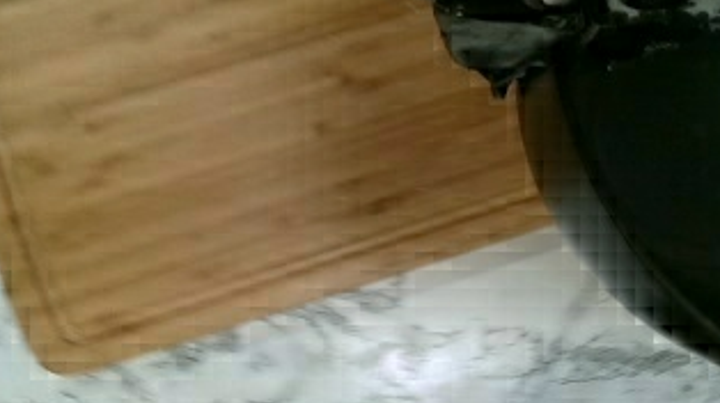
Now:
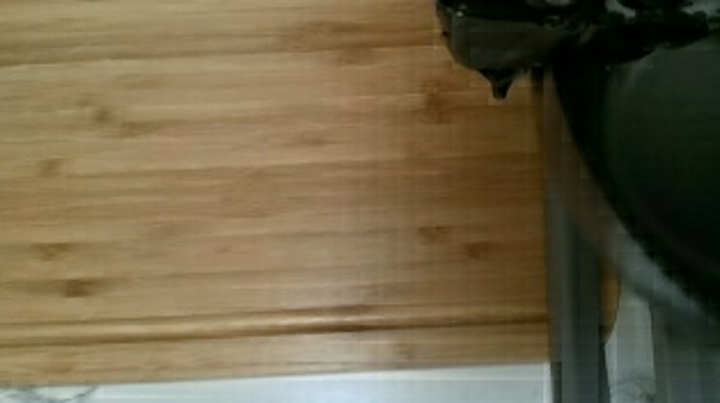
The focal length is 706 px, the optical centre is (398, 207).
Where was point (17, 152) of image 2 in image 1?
[289, 121]
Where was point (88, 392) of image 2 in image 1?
[400, 281]
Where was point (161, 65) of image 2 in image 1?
[373, 27]
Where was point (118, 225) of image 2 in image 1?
[388, 155]
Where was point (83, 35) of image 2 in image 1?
[303, 19]
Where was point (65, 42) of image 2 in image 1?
[291, 28]
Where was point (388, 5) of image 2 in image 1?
out of view
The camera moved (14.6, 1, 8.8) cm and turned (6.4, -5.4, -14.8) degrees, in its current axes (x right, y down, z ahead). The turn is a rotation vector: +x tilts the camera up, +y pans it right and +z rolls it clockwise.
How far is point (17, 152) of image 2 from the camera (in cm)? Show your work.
In image 1: (289, 121)
Lens distortion: small
Without the rotation = (289, 121) rotated by (-6.4, 5.4, 14.8) degrees = (371, 184)
Parallax in x = 371 - 17 = 354 px
Pixels from centre = 371 - 398 = -27 px
Depth = (focal length × move right - pixels from centre × move ahead) / parallax = (706 × 14.6 - (-27) × 8.8) / 354 = (10307.6 - (-237.6)) / 354 = 10545.2 / 354 = 29.8 cm
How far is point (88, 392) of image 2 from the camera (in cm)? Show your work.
In image 1: (400, 281)
Lens distortion: small
Without the rotation = (400, 281) rotated by (-6.4, 5.4, 14.8) degrees = (437, 368)
Parallax in x = 437 - 88 = 349 px
Pixels from centre = 437 - 398 = 39 px
Depth = (focal length × move right - pixels from centre × move ahead) / parallax = (706 × 14.6 - 39 × 8.8) / 349 = (10307.6 - 343.2) / 349 = 9964.4 / 349 = 28.6 cm
